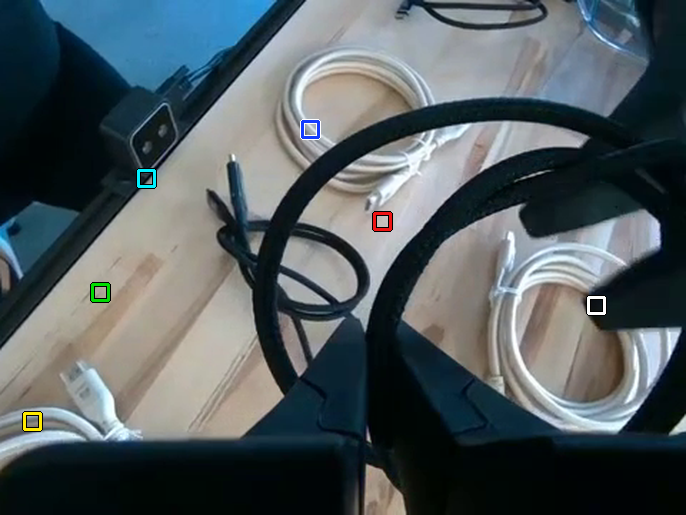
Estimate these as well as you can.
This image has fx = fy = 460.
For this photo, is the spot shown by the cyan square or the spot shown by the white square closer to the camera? the spot shown by the white square
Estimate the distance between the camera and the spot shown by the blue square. 0.380 meters
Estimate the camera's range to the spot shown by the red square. 0.384 meters
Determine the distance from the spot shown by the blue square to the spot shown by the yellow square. 0.281 meters
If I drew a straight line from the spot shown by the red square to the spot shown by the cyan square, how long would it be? 0.189 meters
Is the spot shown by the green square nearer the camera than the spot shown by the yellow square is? no
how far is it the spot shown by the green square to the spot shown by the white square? 0.313 meters
